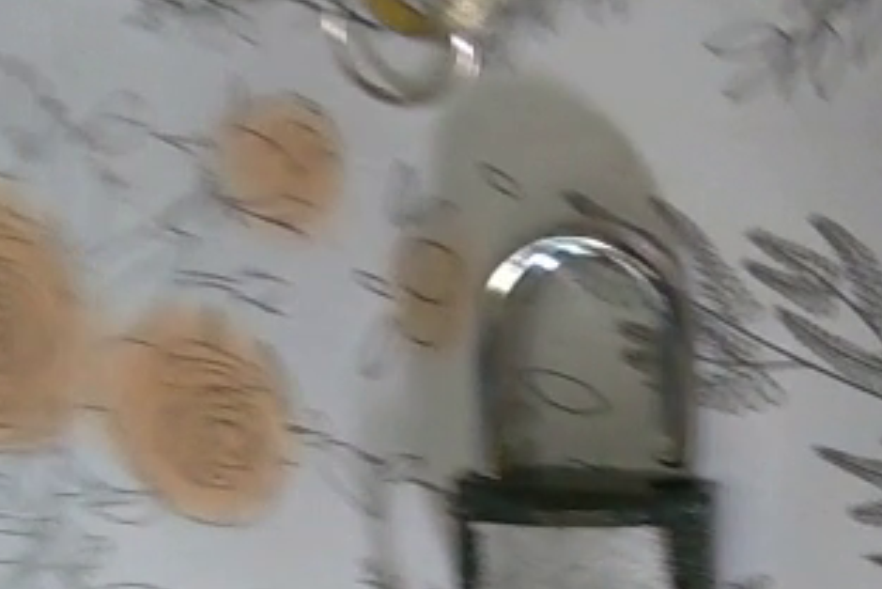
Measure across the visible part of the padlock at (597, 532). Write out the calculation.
Real size ≈ 3.0 cm
Endpoints: (456, 527), (712, 537)
Size in pixels = √((712 - 456)² + (537 - 527)²) = 256 px
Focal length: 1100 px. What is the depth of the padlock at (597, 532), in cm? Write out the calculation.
Depth = focal length · real size / size in pixels = 1100 · 3.0 / 256 = 12.9 cm
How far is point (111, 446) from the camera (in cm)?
16.1
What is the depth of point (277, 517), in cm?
15.4
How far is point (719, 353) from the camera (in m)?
0.129
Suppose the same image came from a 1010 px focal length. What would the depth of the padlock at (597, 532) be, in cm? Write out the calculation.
Depth = focal length · real size / size in pixels = 1010 · 3.0 / 256 = 11.8 cm
